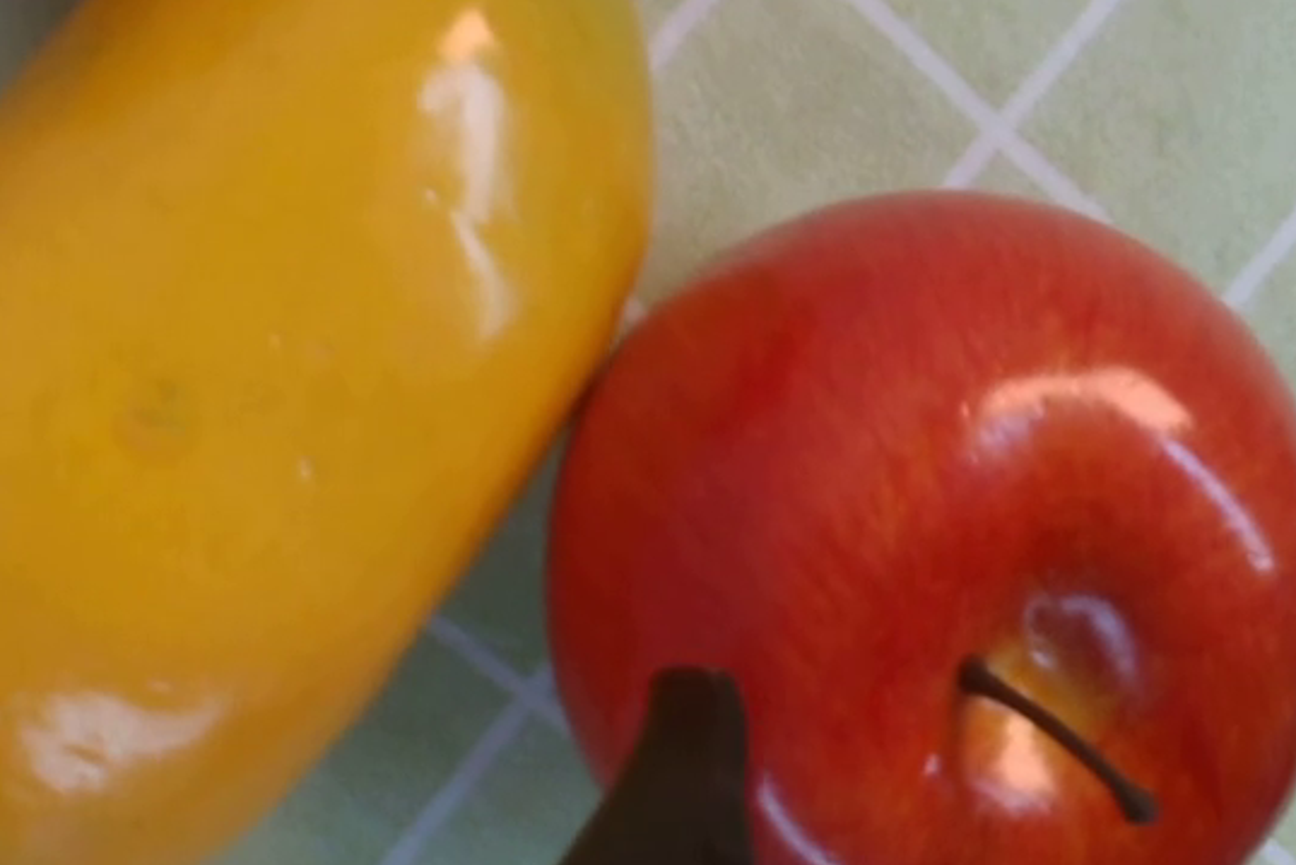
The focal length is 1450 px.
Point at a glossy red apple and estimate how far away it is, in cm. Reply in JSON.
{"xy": [952, 577], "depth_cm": 12.9}
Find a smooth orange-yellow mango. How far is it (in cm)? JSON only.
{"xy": [215, 362], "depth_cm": 12.7}
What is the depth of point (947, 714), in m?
0.133
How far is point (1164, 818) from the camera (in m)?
0.137
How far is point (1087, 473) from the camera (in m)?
0.131
